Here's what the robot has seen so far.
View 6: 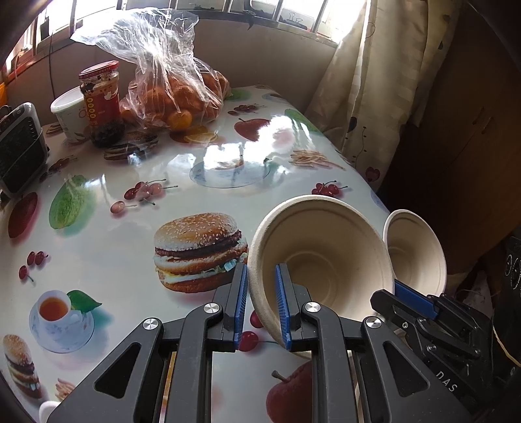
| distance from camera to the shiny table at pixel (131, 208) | 0.194 m |
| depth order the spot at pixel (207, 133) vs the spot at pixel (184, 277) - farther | the spot at pixel (207, 133) |
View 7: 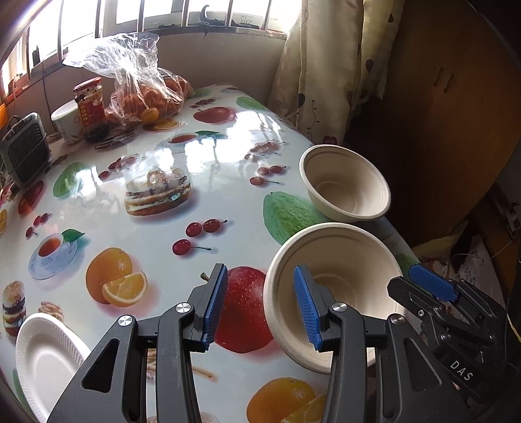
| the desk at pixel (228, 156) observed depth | 0.306 m |
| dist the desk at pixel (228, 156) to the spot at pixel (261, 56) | 0.539 m |
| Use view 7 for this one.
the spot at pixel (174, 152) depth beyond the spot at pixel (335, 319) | 0.225 m |
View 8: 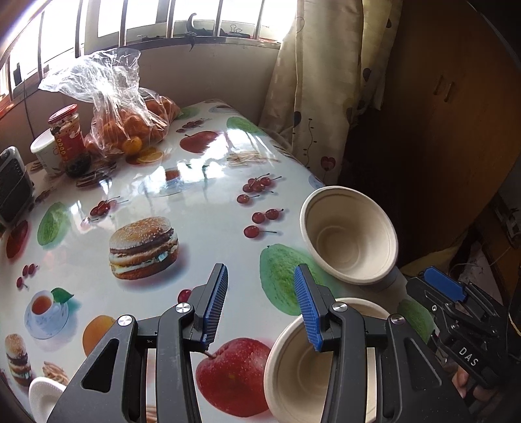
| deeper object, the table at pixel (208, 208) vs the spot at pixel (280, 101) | the spot at pixel (280, 101) |
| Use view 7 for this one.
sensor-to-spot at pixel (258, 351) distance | 0.149 m |
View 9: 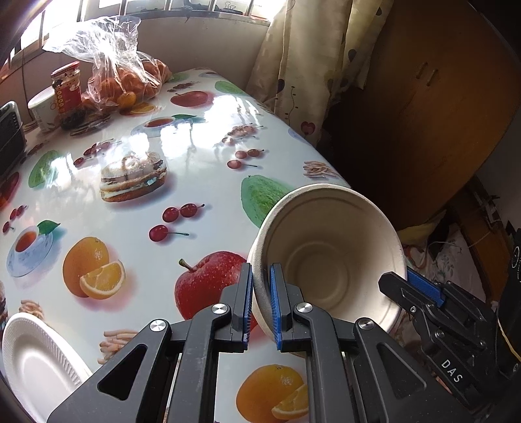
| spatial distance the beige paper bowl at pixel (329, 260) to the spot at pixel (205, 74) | 0.561 m |
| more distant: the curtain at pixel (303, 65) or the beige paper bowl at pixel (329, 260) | the curtain |
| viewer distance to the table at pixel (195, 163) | 0.252 m |
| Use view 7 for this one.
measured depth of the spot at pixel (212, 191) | 0.255 m |
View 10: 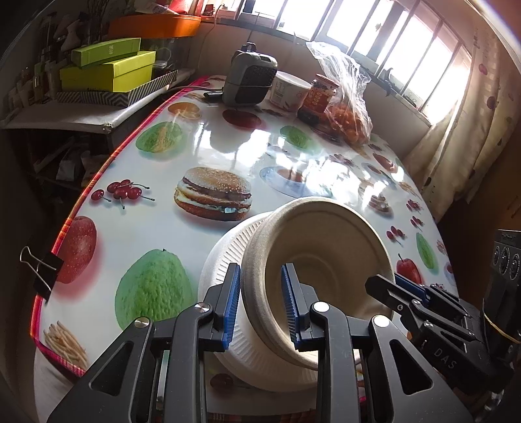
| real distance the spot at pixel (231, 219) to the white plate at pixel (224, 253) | 0.058 m |
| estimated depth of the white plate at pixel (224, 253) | 0.173 m |
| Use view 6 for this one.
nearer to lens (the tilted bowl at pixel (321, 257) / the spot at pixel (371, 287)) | the spot at pixel (371, 287) |
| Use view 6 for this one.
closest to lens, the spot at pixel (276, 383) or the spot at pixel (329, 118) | the spot at pixel (276, 383) |
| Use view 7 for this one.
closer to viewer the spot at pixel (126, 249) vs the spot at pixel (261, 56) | the spot at pixel (126, 249) |
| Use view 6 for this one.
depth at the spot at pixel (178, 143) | 0.273 m |
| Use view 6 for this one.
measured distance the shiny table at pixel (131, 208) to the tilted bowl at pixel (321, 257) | 0.212 m |
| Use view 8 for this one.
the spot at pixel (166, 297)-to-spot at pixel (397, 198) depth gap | 0.565 m |
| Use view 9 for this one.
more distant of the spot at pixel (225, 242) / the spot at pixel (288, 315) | the spot at pixel (225, 242) |
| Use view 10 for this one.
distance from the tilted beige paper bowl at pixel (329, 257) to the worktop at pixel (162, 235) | 0.164 m |
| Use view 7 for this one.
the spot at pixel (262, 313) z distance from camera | 0.173 m |
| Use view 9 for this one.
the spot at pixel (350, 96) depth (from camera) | 0.760 m |
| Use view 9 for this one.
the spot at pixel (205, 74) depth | 0.441 m |
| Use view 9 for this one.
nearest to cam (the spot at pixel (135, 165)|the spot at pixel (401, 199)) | the spot at pixel (135, 165) |
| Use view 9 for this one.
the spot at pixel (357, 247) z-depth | 0.167 m |
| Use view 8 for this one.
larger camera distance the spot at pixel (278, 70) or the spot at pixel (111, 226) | the spot at pixel (278, 70) |
